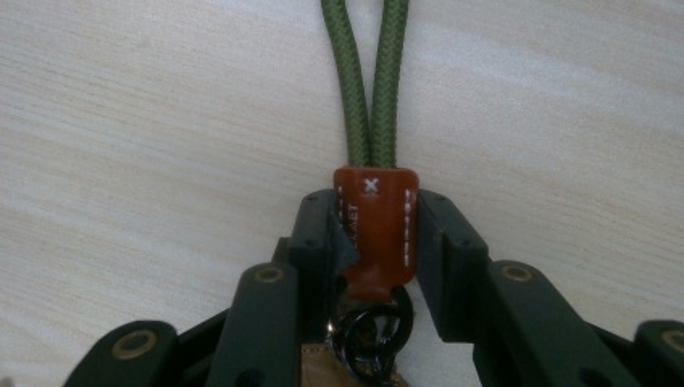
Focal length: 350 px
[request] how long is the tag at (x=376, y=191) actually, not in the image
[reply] 1.3 inches.
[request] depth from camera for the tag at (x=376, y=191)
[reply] 3.4 inches.
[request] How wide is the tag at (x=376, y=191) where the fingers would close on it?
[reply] 0.7 inches.
